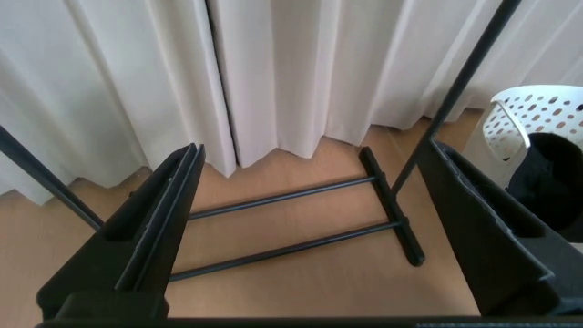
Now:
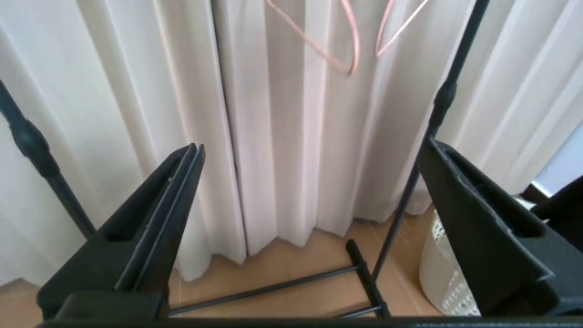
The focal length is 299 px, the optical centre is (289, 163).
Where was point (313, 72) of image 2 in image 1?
out of view
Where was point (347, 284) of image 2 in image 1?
[360, 197]
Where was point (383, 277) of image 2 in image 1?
[405, 190]
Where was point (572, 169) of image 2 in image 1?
out of view
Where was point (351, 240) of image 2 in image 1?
[366, 149]
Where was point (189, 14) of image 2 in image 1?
out of view
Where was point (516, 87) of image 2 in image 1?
out of view
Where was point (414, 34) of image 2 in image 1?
out of view
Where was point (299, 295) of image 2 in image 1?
[302, 209]
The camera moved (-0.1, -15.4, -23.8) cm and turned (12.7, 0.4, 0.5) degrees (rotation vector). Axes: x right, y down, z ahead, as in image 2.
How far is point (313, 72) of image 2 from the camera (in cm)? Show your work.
In image 1: out of view, so can't triangulate
Depth ≈ 76.0 cm
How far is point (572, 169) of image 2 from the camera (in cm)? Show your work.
In image 1: out of view, so can't triangulate
Depth ≈ 127.5 cm
